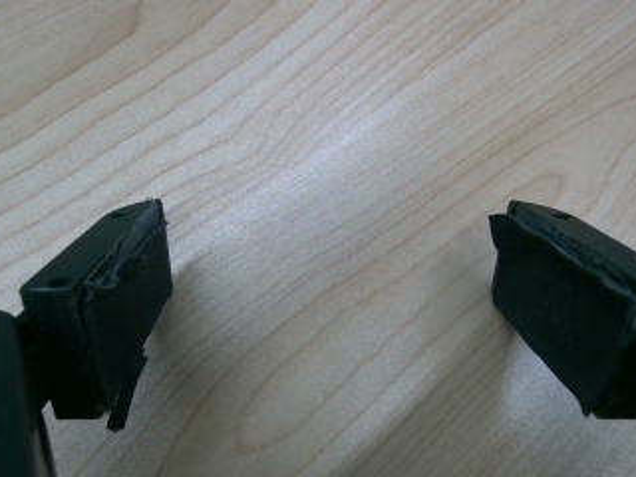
Need depth of point column 531, row 144 from the camera.
A: 6.5 cm B: 12.2 cm

B

What is the direct line distance between point column 154, row 122 and point column 144, row 136 (centimetres)?

0.5 cm.

Which of point column 144, row 136 or point column 535, row 263 is the shorter distance from the camera?
A: point column 144, row 136 B: point column 535, row 263

B

Quick one: point column 138, row 237 or point column 545, row 152, which is farther out from the camera?
A: point column 138, row 237 B: point column 545, row 152

B

how about point column 154, row 122, is it farther than 8.3 cm from the camera
A: No B: Yes

B

Depth estimate for point column 88, row 169, please.
A: 19.5 cm B: 33.6 cm C: 11.3 cm

C

Straight-line distance, point column 138, row 237 to point column 545, row 152?
A: 4.7 cm B: 7.1 cm C: 16.3 cm D: 10.8 cm

D

